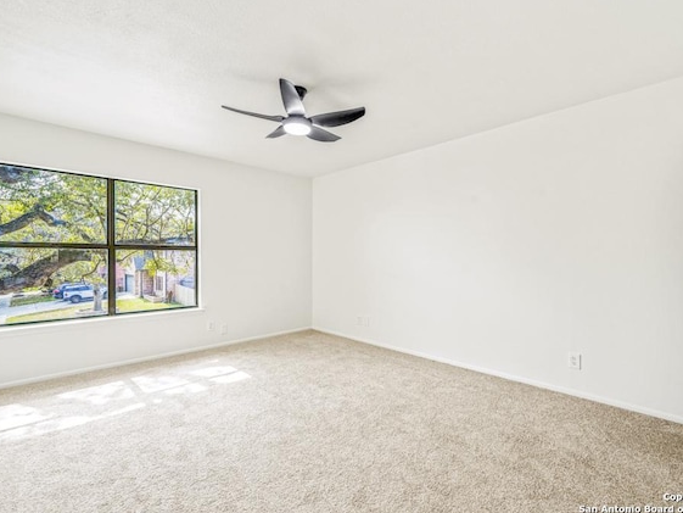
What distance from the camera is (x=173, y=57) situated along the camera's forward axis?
7.14ft

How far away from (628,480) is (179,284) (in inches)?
172

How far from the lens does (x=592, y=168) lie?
8.75ft

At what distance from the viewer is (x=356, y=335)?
15.6 ft

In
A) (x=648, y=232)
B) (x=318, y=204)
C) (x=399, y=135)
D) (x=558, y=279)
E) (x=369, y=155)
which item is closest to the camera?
(x=648, y=232)

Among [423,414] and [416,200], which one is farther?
[416,200]

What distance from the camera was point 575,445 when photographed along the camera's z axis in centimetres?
208

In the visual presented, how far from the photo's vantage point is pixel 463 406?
2.66 metres

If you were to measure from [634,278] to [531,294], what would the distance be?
75cm

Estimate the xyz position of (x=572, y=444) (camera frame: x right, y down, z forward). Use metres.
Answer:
(1.43, 1.16, 2.10)

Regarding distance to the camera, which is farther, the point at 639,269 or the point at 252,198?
the point at 252,198

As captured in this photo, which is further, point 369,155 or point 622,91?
point 369,155

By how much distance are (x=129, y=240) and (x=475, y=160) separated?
12.4ft

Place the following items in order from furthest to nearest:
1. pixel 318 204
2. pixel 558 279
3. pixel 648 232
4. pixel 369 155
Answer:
pixel 318 204 > pixel 369 155 > pixel 558 279 > pixel 648 232

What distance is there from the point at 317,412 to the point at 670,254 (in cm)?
276

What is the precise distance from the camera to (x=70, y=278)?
11.6 feet

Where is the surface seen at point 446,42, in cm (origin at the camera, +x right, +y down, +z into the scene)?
(61, -123, 197)

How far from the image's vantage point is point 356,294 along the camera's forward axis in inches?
187

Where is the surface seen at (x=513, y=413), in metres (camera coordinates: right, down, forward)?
(1.27, 1.16, 2.52)

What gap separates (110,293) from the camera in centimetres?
377

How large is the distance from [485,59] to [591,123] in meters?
1.22

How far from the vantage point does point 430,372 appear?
342 centimetres

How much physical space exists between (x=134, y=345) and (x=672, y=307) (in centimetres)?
482
